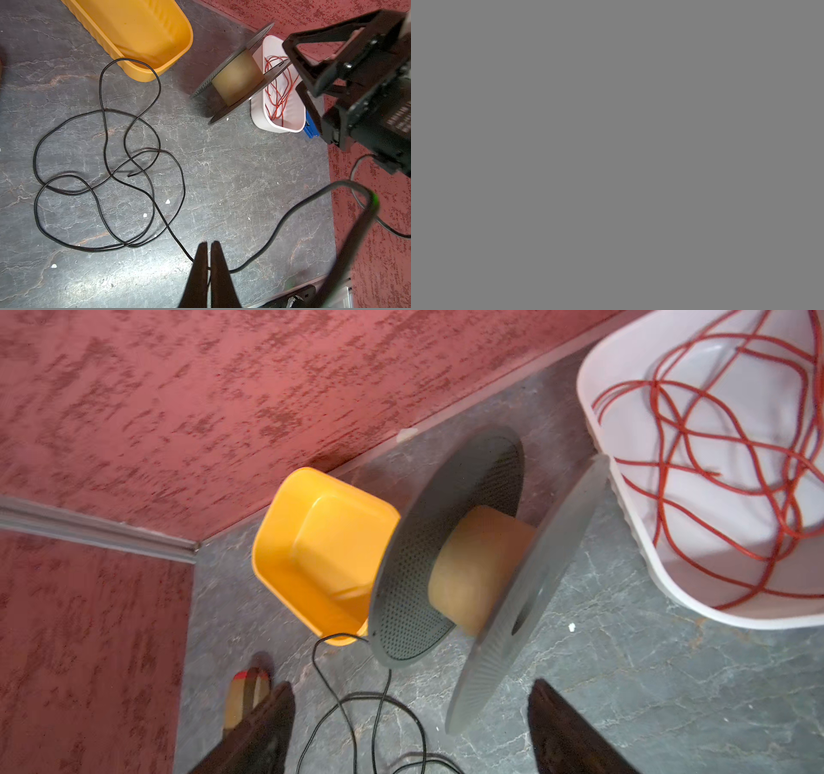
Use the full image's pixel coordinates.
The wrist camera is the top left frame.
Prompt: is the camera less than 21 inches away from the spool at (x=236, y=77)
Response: Yes

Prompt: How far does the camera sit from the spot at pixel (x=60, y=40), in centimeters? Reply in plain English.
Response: The camera is separated from the spot at pixel (x=60, y=40) by 31.0 centimeters.

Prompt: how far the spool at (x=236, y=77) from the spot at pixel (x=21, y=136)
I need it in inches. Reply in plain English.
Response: A string stretched from the spool at (x=236, y=77) to the spot at pixel (x=21, y=136) would measure 14.0 inches.

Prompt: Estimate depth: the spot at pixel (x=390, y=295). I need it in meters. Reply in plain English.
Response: From where the picture was taken, the spot at pixel (x=390, y=295) is about 0.518 meters away.

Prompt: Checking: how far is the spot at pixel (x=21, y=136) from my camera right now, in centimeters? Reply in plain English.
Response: Measured from the camera, the spot at pixel (x=21, y=136) is 27.3 centimeters away.

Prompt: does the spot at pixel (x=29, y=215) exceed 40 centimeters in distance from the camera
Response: No

